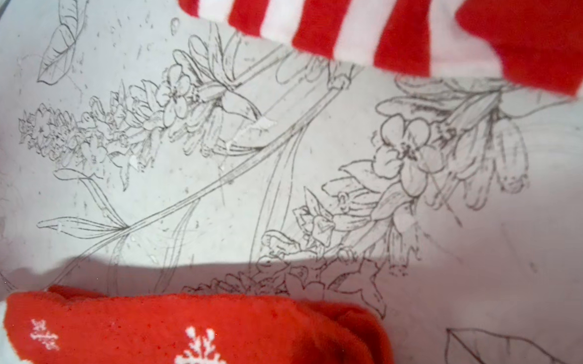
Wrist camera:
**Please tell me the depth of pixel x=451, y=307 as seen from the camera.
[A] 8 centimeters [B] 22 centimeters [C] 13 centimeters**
A

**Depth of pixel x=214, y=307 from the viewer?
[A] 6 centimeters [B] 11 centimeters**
B

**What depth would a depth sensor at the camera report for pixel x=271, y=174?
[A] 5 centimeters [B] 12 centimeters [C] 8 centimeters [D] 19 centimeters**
B

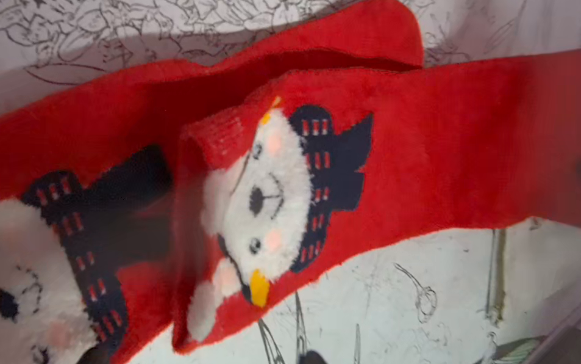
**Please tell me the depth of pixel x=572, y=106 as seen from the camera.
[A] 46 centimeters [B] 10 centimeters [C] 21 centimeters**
C

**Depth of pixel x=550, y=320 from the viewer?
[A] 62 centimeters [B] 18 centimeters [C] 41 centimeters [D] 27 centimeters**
C

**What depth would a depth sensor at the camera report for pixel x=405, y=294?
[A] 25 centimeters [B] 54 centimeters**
A

